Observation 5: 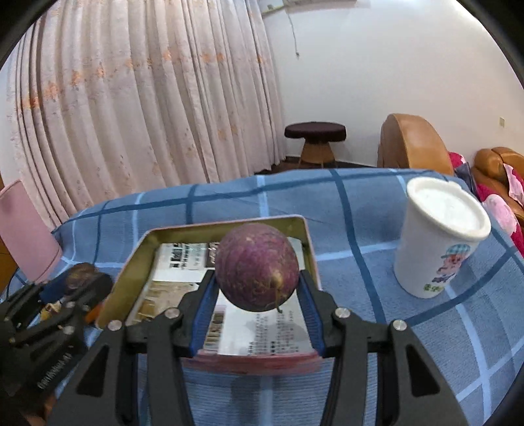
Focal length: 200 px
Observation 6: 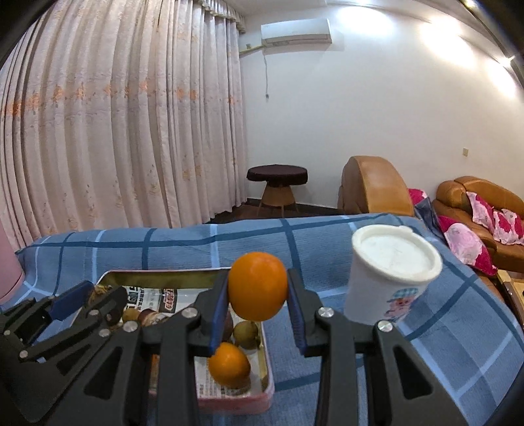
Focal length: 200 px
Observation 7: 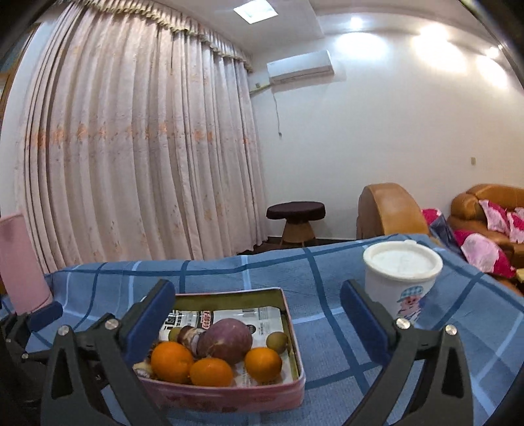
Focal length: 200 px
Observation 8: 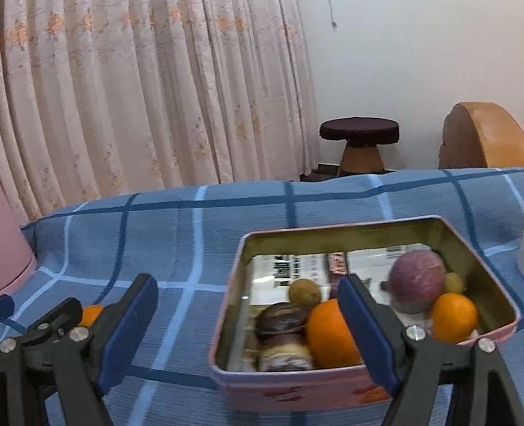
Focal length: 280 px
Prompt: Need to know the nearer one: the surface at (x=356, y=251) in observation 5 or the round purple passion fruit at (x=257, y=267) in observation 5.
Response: round purple passion fruit at (x=257, y=267) in observation 5

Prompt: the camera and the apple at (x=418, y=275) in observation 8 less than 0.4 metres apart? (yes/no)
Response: yes

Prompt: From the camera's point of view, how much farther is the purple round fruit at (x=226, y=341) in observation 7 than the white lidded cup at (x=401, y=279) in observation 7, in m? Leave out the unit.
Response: 0.026

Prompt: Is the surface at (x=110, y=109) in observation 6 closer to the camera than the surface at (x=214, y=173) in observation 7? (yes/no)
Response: yes

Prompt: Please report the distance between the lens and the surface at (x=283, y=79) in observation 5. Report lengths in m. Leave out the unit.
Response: 1.896

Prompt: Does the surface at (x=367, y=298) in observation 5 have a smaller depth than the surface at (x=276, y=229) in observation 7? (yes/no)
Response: yes

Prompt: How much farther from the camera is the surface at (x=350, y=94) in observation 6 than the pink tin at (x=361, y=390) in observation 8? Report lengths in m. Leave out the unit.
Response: 1.565

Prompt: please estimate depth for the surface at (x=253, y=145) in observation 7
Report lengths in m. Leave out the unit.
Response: 2.280

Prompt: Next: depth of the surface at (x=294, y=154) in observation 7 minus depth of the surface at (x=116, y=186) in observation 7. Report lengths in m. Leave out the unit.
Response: 1.323

